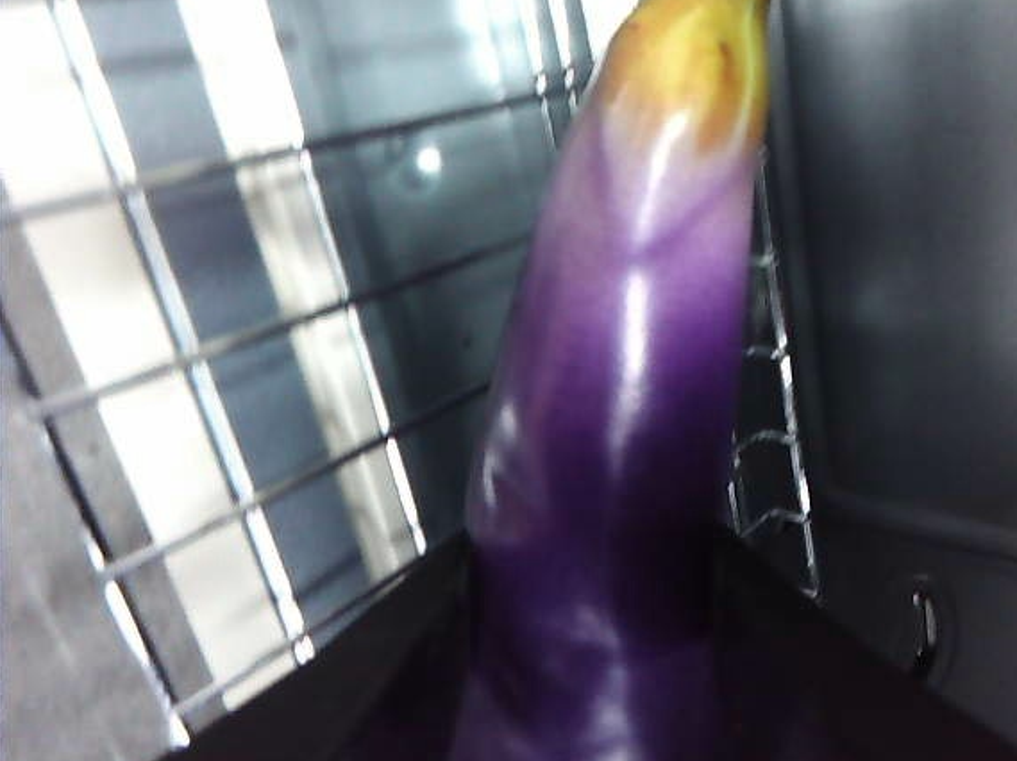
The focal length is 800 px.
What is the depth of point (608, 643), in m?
0.099
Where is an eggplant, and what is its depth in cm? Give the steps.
Pixel: (615, 474)
Edges: (501, 356), (737, 376)
Apparent size = sqrt((737 - 501)^2 + (376 - 356)^2) = 237 px
Physical size: about 3.1 cm
Depth = focal length * physical size / apparent size = 800 * 3.1 / 237 = 10.5 cm
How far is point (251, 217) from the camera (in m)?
0.177
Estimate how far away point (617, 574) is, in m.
0.098
